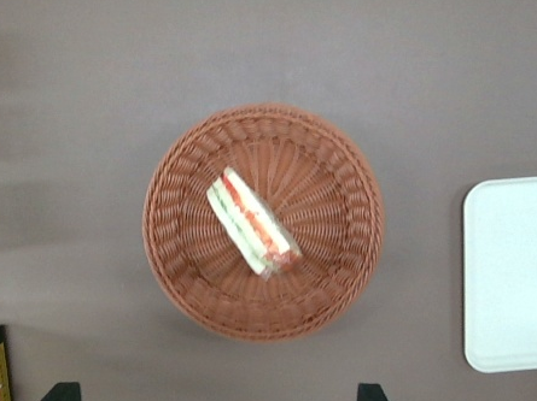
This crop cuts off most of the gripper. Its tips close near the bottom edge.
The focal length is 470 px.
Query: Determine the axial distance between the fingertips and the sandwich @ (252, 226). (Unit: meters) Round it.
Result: Around 0.35 m forward.
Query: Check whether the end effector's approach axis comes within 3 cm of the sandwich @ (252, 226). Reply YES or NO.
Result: YES
